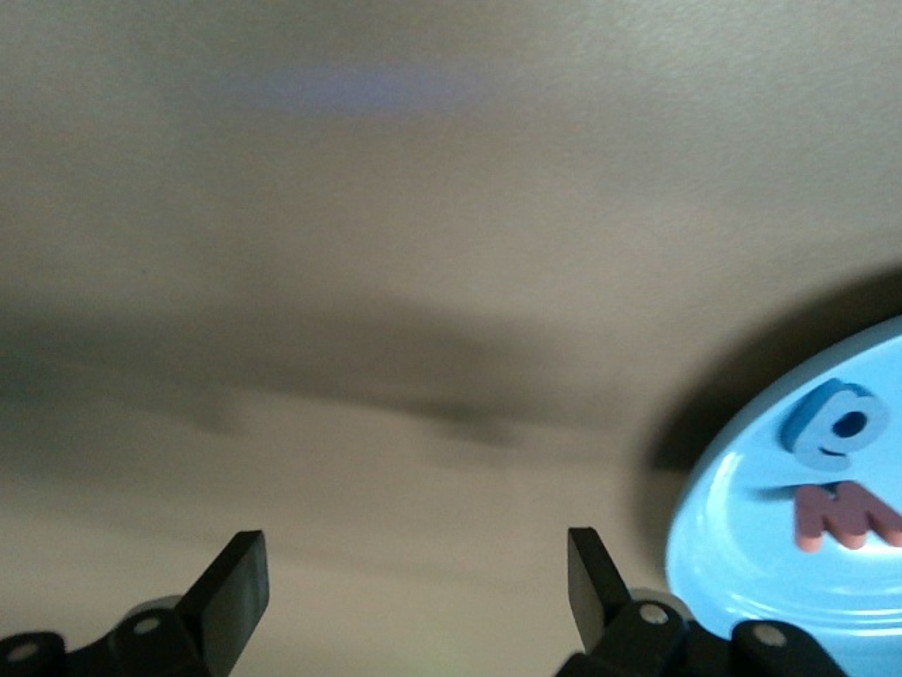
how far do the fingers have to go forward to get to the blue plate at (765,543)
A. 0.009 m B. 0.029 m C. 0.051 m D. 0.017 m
C.
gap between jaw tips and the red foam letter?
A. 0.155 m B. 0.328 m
A.
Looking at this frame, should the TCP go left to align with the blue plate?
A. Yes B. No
B.
